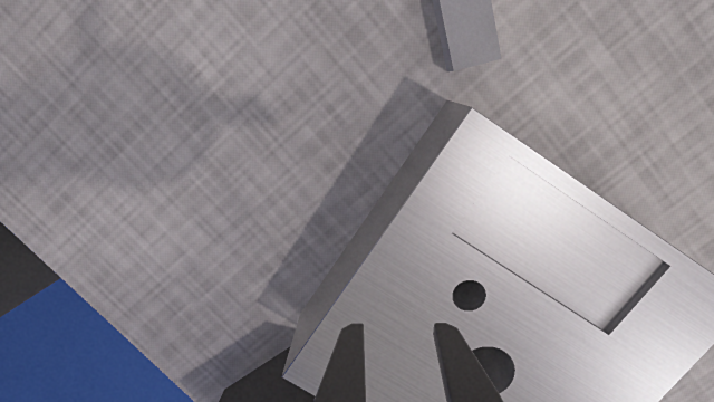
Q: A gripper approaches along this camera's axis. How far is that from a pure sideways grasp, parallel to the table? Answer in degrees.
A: 75
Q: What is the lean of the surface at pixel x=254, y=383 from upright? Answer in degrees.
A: 0
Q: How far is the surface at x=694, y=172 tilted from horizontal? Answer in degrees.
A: 0
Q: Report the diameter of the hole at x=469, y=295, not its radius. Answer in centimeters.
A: 2
